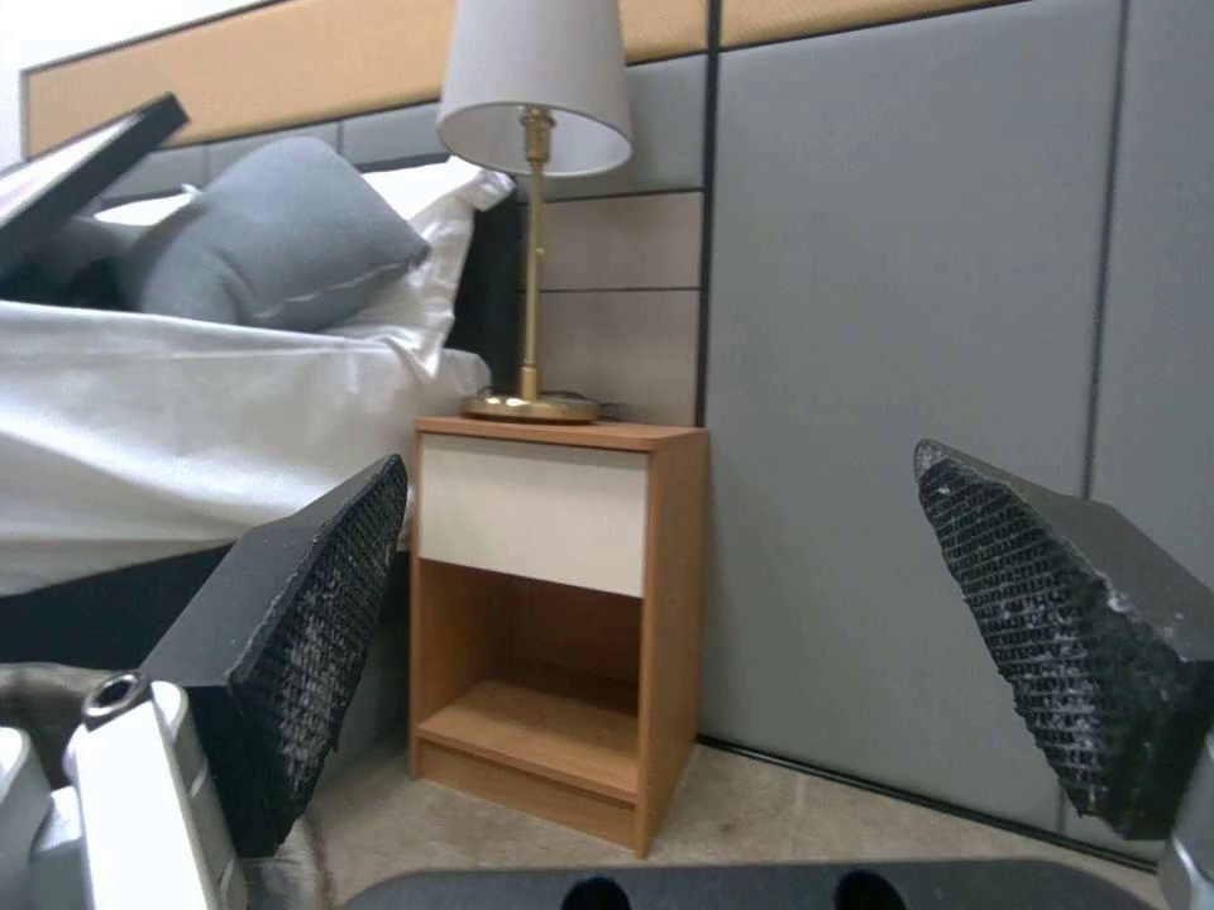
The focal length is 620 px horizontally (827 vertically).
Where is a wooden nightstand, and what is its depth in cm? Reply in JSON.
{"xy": [558, 604], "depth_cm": 118.6}
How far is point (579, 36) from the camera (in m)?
0.930
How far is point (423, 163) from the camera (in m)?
1.284
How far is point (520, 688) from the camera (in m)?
1.111
